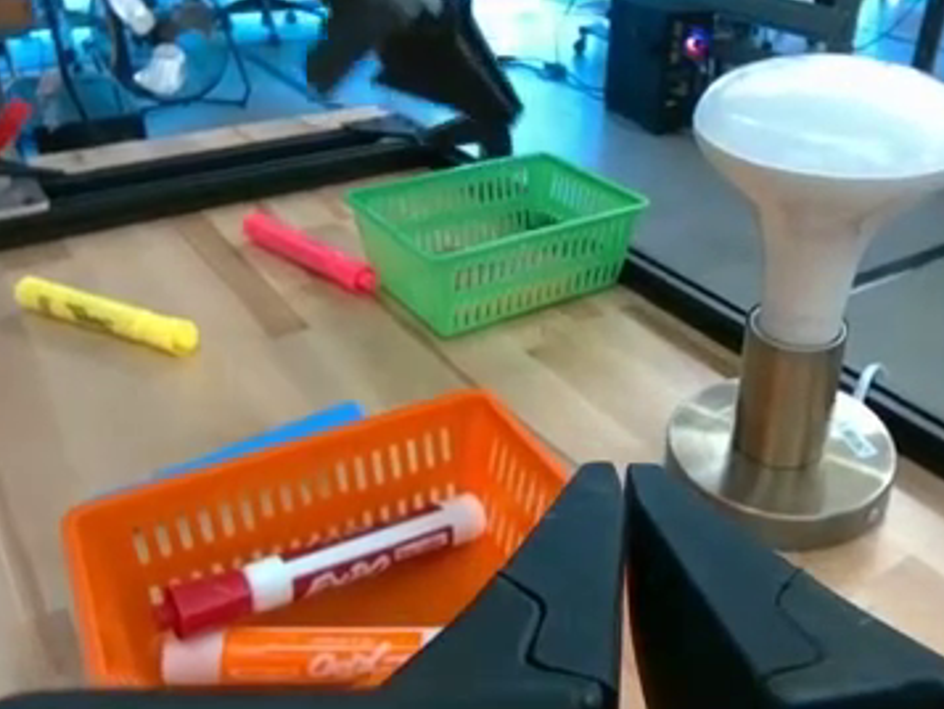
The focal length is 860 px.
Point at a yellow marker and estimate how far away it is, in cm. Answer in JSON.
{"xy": [46, 297], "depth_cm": 47.9}
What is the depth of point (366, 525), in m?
0.325
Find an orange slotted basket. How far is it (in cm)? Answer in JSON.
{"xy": [310, 490], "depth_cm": 31.2}
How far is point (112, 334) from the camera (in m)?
0.472
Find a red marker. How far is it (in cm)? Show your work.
Position in the image: (204, 604)
Edges: (159, 617), (485, 516)
Apparent size = sqrt((485 - 159)^2 + (617 - 516)^2) = 341 px
Physical size ≈ 11.7 cm
Depth = focal length * physical size / apparent size = 860 * 11.7 / 341 = 29.5 cm
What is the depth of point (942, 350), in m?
2.158
